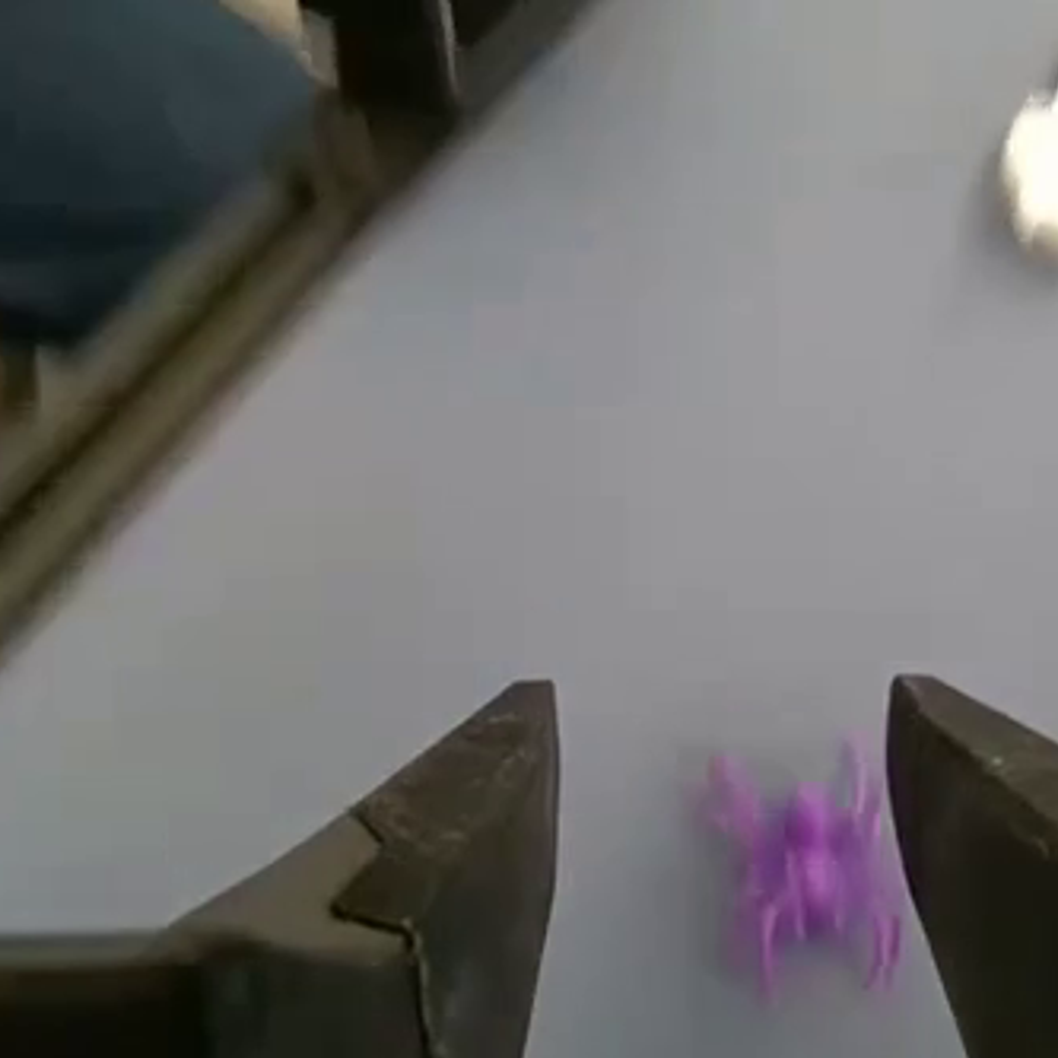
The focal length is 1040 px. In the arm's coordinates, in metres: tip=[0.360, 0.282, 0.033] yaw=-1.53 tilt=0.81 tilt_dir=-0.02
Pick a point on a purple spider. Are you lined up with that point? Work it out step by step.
Purple spider: pixel (795, 865)
Going straight down, the gripper lands at: (683, 810)
Offset right in the image ≈ 0.016 m
Offset up in the image ≈ -0.007 m
Image right, in the arm's axes = (cos(yaw), sin(yaw)) = (cos(-1.53), sin(-1.53)) = (0.041, -0.999)
Image up, in the arm's axes = (-sin(yaw), cos(yaw)) = (0.999, 0.041)
Move = offset right × image right + offset up × image up = 0.016 × (0.041, -0.999) + (-0.007) × (0.999, 0.041) = (-0.006, -0.016) m
Target = tip + move = (0.360, 0.282) + (-0.006, -0.016) = (0.354, 0.266) m
Distance to move = √((-0.006)² + (-0.016)²) = 0.017 m
Lined up (within 0.02 m)? 0.017 < 0.02, so yes
